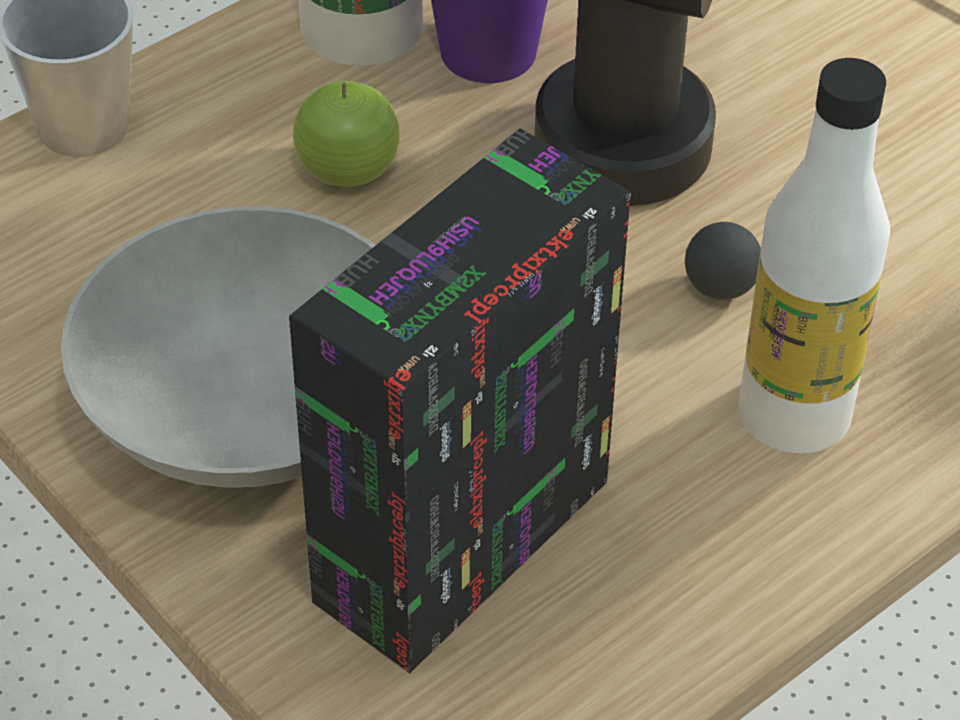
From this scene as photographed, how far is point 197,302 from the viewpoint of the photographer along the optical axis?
47.91 inches

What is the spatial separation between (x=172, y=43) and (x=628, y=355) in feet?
1.212

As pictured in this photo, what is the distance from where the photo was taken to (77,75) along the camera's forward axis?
1257 mm

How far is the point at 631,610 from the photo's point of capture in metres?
1.106

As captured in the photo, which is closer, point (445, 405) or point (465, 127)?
point (445, 405)

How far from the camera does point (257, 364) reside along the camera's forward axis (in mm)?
1204

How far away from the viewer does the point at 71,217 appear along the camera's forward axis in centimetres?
128.2

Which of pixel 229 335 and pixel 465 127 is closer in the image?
pixel 229 335

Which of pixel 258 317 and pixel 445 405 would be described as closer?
pixel 445 405

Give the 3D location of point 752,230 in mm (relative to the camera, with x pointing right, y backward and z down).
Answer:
(155, -1280, -74)

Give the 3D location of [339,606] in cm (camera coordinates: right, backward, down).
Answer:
(-6.8, -108.7, 11.9)

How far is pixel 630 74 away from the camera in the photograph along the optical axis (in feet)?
4.074

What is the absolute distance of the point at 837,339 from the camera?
3.634 feet

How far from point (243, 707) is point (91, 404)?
0.180m

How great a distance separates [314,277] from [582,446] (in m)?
0.198

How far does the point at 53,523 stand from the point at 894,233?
1.122 metres

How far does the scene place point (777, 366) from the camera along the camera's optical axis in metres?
1.130
